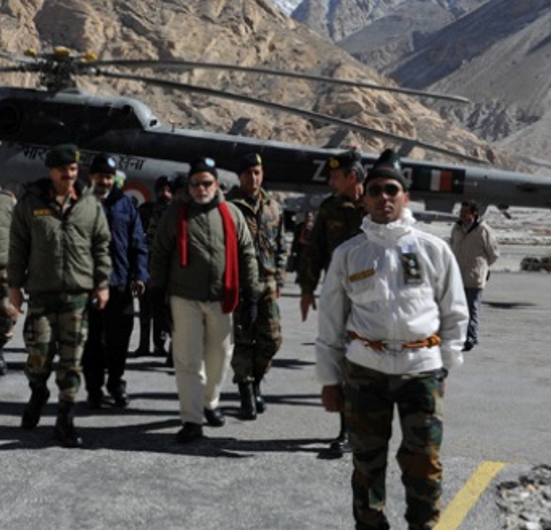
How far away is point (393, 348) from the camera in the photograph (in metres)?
4.35

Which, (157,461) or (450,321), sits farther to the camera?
(157,461)

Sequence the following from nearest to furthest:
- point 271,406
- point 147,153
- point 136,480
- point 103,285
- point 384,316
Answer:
point 384,316 → point 136,480 → point 103,285 → point 271,406 → point 147,153

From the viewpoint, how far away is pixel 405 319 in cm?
434

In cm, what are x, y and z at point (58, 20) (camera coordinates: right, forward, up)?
(-1597, 6476, 1805)

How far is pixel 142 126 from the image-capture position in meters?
14.2

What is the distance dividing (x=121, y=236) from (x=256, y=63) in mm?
66417

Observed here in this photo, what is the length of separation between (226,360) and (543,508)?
2383mm

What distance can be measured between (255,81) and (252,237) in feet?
204

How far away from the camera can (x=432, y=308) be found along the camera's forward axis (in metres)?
4.46

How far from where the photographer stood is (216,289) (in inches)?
259

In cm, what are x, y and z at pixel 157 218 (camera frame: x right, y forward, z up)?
(-129, 980, 51)

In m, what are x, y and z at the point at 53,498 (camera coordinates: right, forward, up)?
(-1.26, 5.21, -1.32)

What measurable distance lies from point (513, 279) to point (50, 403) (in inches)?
710

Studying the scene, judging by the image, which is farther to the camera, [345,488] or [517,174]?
[517,174]

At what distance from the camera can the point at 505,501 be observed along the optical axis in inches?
221

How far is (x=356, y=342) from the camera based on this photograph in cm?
443

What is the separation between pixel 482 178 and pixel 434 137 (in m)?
62.9

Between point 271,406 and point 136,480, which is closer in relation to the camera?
point 136,480

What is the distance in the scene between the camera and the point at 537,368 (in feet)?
33.9

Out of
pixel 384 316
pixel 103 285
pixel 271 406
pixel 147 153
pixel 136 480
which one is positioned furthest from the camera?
pixel 147 153

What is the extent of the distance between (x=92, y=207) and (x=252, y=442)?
205cm

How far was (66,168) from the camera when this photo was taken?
21.0 feet
